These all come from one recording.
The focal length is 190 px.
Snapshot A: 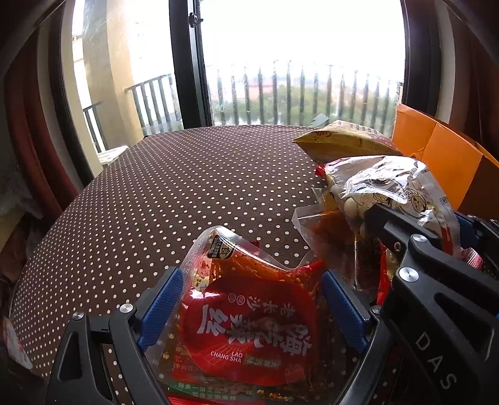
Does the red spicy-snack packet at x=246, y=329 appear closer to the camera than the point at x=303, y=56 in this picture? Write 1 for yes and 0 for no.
1
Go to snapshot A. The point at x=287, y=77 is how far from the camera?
128.4 cm.
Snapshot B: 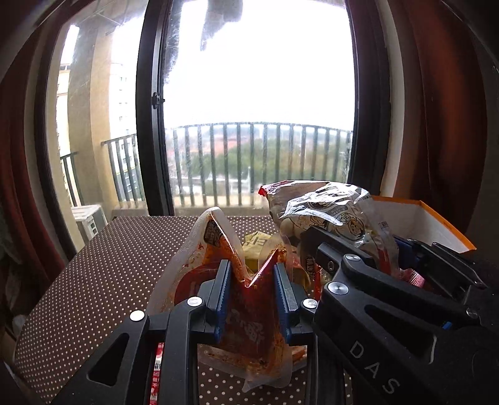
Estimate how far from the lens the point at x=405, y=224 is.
41.4 cm.
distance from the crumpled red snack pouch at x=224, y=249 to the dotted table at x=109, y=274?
33.1 cm.
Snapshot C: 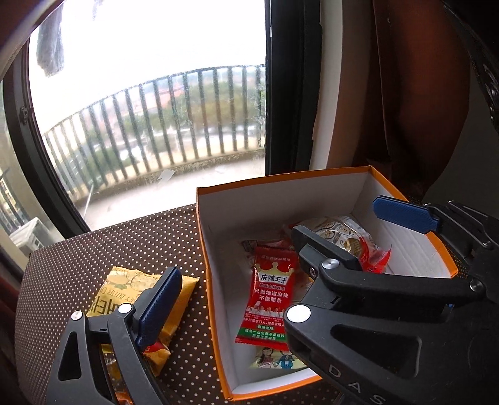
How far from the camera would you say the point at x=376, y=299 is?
6.1 cm.
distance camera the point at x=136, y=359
4.3 cm.
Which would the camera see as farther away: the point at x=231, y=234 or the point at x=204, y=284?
The point at x=231, y=234.
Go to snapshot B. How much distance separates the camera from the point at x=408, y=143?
45.6 cm.
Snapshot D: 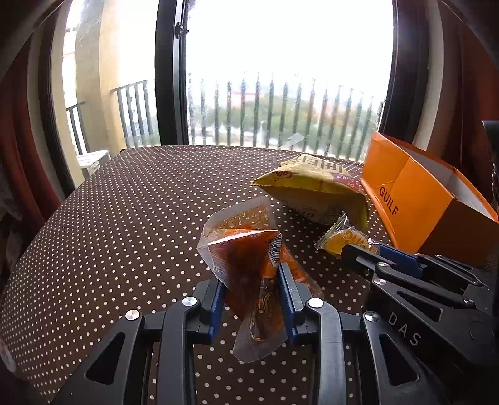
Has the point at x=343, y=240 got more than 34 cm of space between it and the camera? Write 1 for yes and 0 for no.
0
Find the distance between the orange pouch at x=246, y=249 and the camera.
10.4 cm.
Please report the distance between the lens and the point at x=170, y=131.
52.5 cm.
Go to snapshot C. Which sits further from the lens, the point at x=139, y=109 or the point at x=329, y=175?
The point at x=139, y=109.
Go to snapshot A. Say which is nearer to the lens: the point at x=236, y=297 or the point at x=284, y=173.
The point at x=236, y=297.
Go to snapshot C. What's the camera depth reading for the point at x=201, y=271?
27.4 cm.
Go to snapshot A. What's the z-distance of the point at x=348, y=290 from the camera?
7.8 cm.
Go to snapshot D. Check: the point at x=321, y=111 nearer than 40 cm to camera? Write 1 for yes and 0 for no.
0
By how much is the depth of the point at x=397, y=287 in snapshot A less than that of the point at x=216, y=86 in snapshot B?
48.3 cm.
